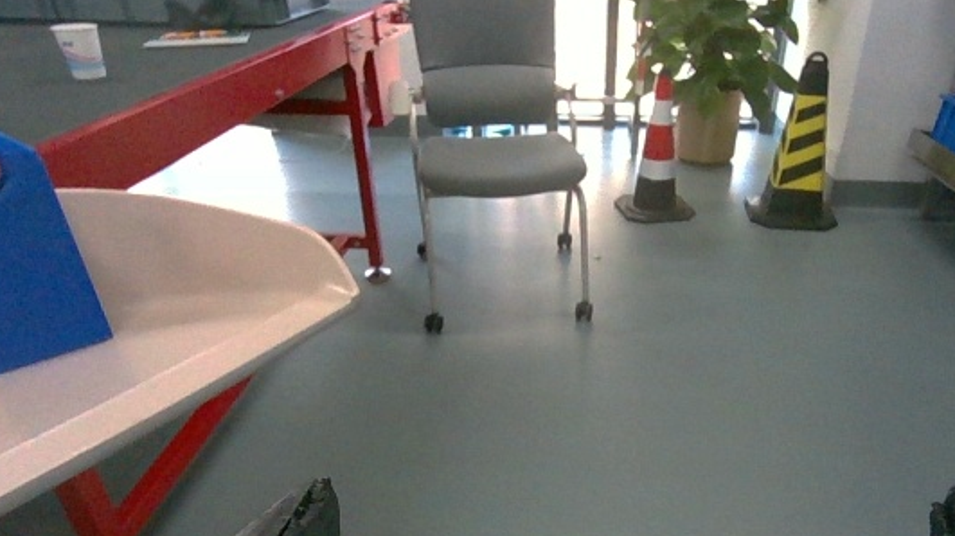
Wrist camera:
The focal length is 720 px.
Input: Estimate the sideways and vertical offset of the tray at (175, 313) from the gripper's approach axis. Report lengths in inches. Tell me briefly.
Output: Go 7.3 in to the left and 3.0 in down.
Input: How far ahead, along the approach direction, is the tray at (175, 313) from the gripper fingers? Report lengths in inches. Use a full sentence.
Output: The axial distance from the jaws to the tray at (175, 313) is 8.0 in.
